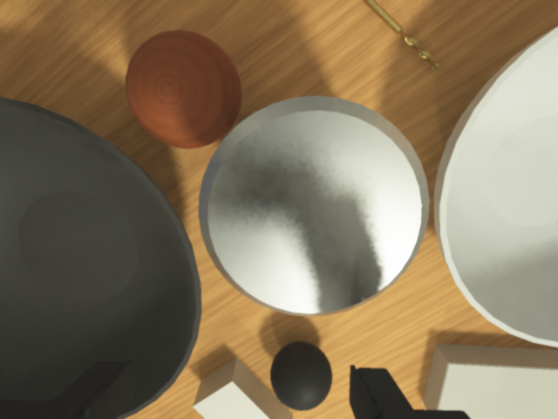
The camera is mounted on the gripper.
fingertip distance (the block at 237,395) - 14.5 centimeters
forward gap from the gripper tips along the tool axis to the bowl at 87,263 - 11.8 centimeters
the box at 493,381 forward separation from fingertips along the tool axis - 11.7 centimeters
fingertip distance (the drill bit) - 18.8 centimeters
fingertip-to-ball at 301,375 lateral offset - 2.7 centimeters to the right
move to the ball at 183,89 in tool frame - 2.9 centimeters to the left, then 10.8 centimeters up, then 3.6 centimeters forward
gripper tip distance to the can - 6.2 centimeters
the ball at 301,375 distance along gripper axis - 9.9 centimeters
